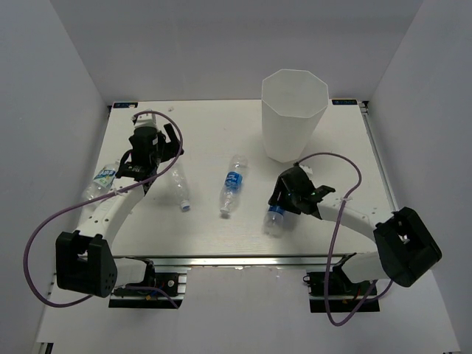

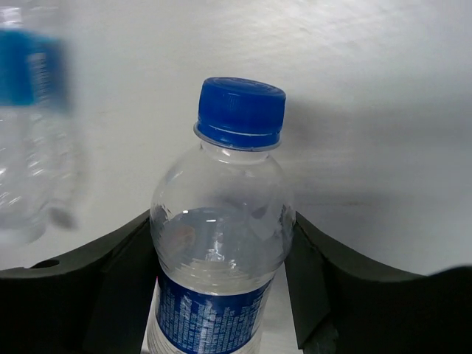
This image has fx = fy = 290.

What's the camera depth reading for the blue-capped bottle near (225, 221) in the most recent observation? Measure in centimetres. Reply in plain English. Estimated at 10.2 cm.
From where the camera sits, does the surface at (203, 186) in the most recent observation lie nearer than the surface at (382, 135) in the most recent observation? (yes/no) yes
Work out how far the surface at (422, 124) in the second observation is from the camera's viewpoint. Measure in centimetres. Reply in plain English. The surface at (422, 124) in the second observation sits about 13.4 cm away.
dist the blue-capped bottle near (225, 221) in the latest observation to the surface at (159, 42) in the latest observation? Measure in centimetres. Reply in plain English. Looks like 12.1 cm.
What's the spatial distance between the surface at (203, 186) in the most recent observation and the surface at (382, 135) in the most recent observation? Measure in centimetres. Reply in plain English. It comes to 9.4 cm.
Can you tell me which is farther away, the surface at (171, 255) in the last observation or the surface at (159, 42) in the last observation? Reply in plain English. The surface at (159, 42) in the last observation is further away.
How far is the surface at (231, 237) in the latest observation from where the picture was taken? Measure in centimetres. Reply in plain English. About 10.2 cm.
